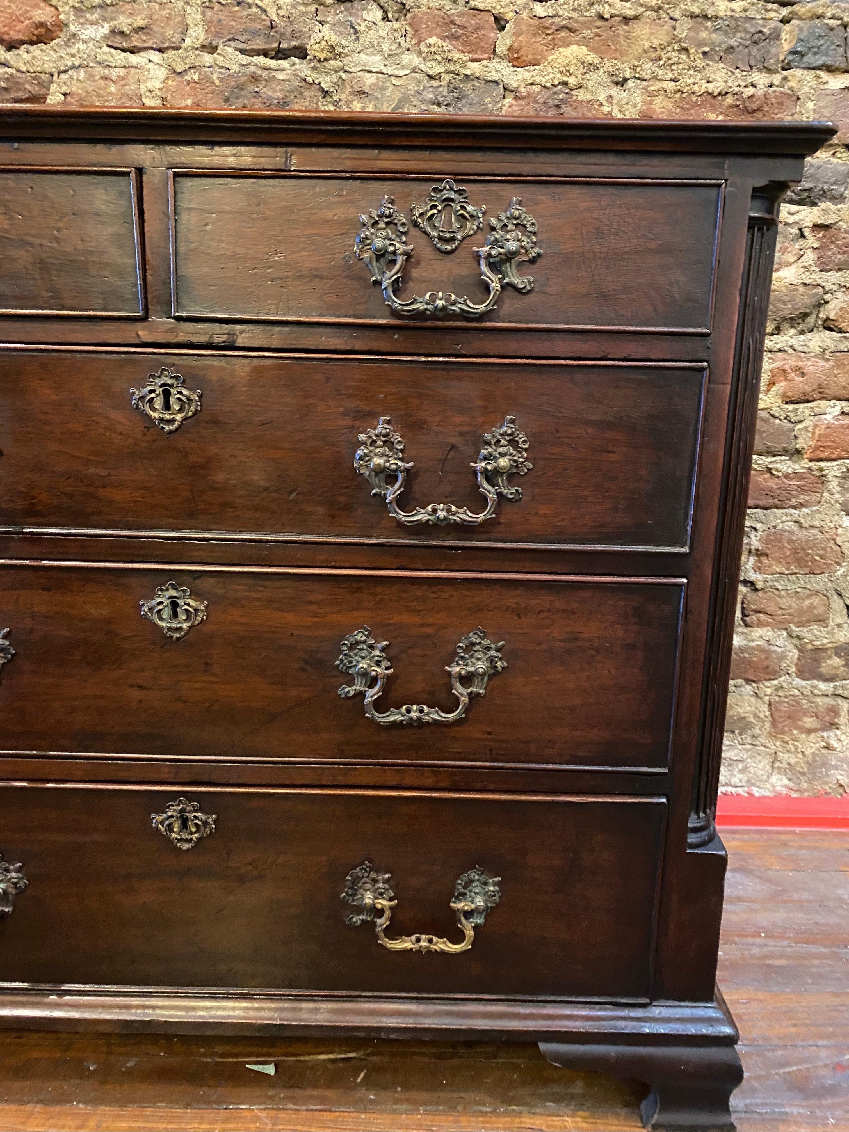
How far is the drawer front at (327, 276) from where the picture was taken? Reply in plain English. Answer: The drawer front at (327, 276) appears at a camera distance of 81 cm.
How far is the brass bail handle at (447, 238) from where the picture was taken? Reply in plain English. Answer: The brass bail handle at (447, 238) appears at a camera distance of 80 cm.
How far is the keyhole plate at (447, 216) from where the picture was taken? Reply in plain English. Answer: The keyhole plate at (447, 216) appears at a camera distance of 80 cm.
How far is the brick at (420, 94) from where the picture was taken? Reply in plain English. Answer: The brick at (420, 94) appears at a camera distance of 119 cm.
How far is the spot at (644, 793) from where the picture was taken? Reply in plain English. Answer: The spot at (644, 793) appears at a camera distance of 89 cm.
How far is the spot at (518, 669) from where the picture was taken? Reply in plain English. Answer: The spot at (518, 669) appears at a camera distance of 87 cm.
